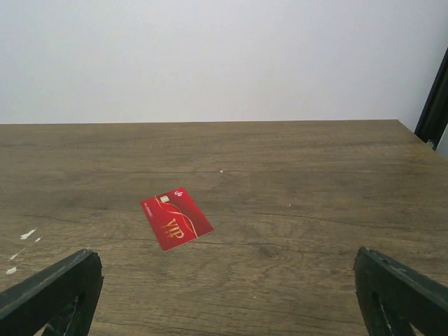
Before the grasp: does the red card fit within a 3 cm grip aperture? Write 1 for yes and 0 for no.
0
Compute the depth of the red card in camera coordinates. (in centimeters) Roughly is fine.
~29 cm.
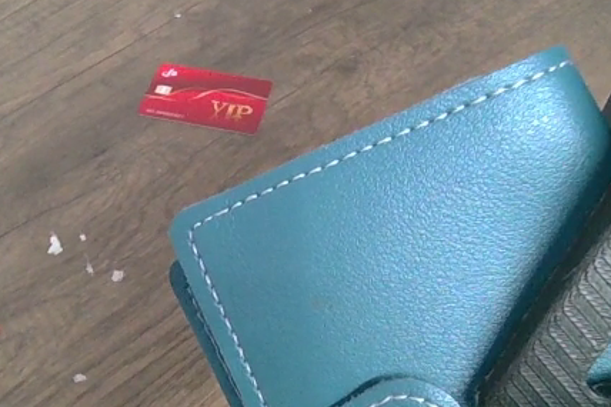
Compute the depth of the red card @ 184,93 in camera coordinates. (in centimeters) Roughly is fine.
~40 cm.
